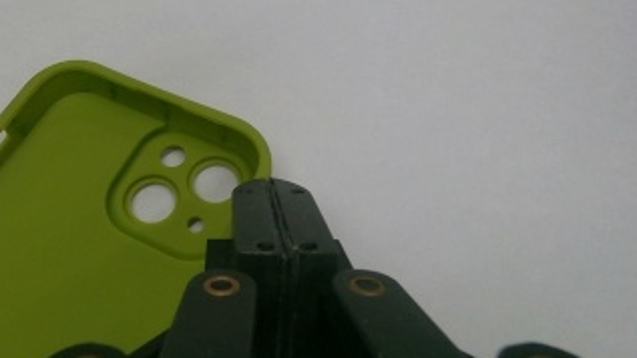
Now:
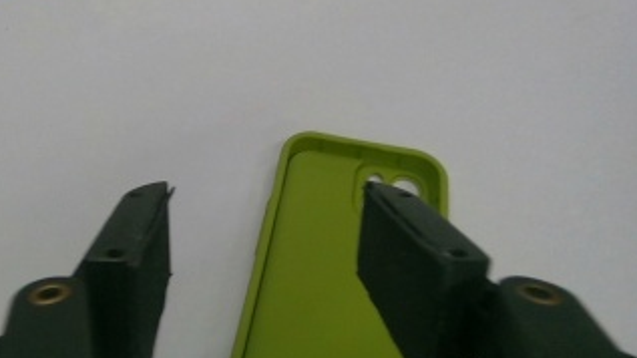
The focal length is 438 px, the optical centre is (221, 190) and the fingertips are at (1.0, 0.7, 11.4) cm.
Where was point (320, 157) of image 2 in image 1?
[105, 106]
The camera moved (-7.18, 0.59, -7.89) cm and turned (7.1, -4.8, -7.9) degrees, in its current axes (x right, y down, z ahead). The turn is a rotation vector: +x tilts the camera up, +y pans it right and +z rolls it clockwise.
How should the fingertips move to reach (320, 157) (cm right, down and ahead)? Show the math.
In image 1: (105, 106)
Lens distortion: small
With the camera's turn undone = (105, 106) rotated by (-7.1, 4.8, 7.9) degrees = (154, 150)
Disparity in x = 154 - 320 = -166 px
Pixels from centre = 154 - 221 = -67 px
Depth = (focal length * move right - pixels from centre * move ahead) / disparity = (438 * (-7.18) - (-67) * (-7.89)) / (-166) = (-3144.84 - 528.63) / (-166) = -3673.47 / (-166) = 22.1 cm
Right of the camera = (x - centre x) * depth / focal length = (320 - 221) * 22.1 / 438 = 5.0 cm
Down from the camera = (y - centre y) * depth / focal length = (157 - 190) * 22.1 / 438 = -1.7 cm
From the fingertips = (right, down, depth) - fingertips = (5.0, -1.7, 22.1) - (1.0, 0.7, 11.4) = (4.0, -2.4, 10.7) cm
Between the fingers? no
